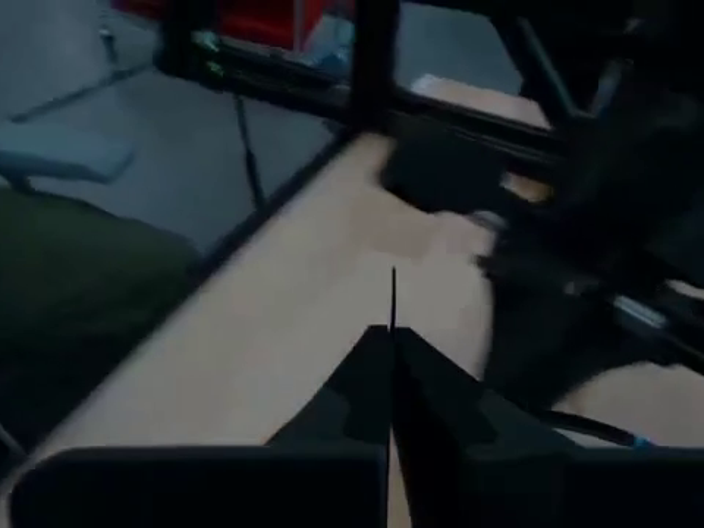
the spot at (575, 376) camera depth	0.19 meters
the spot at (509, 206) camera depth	0.17 meters
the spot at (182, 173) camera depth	1.60 meters
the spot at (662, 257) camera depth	0.15 meters
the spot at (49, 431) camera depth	0.24 meters
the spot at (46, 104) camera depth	1.85 meters
